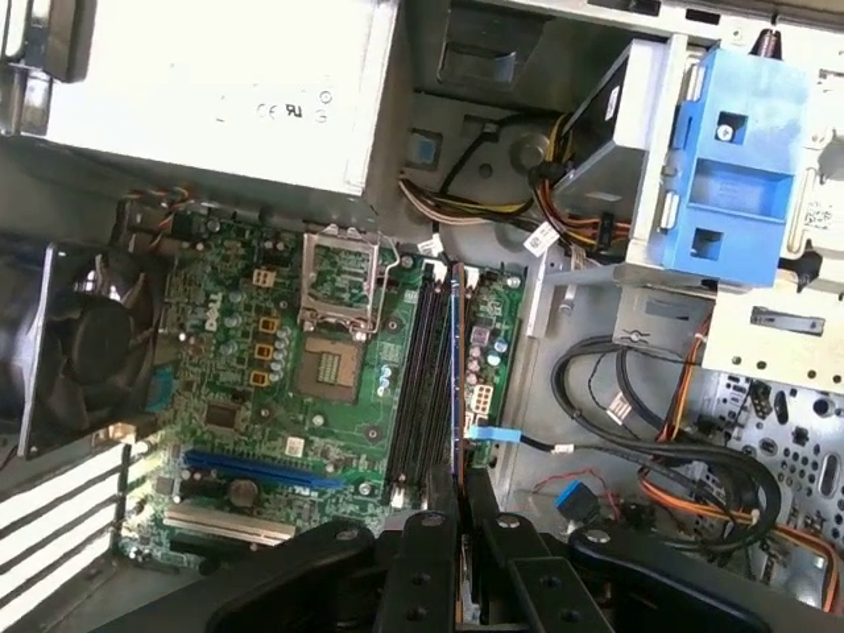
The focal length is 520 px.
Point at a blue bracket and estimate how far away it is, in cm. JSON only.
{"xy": [731, 158], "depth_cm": 19.0}
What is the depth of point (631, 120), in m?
0.199
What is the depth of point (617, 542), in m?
0.104
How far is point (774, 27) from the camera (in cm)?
19.2
